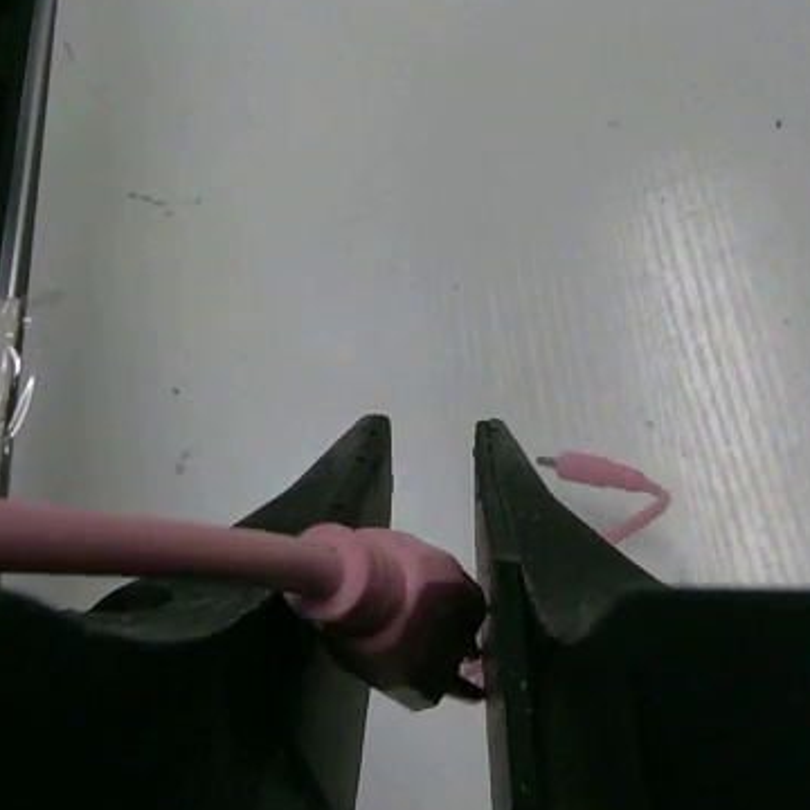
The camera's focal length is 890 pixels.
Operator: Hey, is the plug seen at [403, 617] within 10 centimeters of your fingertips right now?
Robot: Yes
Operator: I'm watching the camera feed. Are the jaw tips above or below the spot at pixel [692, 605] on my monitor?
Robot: Above
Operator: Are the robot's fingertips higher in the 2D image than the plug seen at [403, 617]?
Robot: Yes
